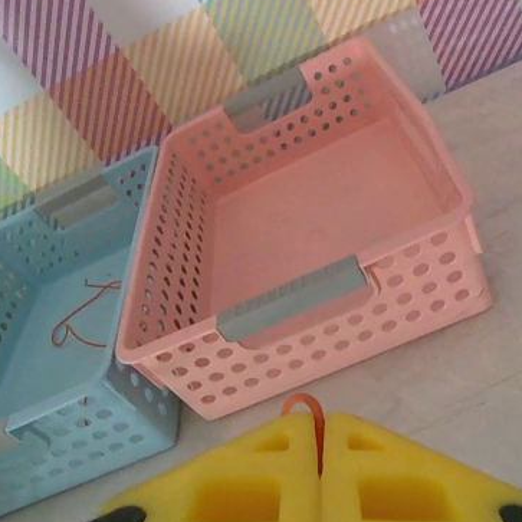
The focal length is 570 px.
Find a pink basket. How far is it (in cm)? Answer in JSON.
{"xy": [309, 240], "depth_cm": 44.8}
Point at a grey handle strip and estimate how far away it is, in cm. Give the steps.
Location: (341, 279)
Opposite edges: (219, 331), (361, 270)
Size in the image = √((361 - 219)² + (331 - 270)²) = 155 px
Physical size ≈ 7.9 cm
Distance from the camera = focal length · physical size / size in the image = 570 · 7.9 / 155 = 29.1 cm
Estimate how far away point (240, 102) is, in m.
0.52
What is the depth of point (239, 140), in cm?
53.8
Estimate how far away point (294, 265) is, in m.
0.43
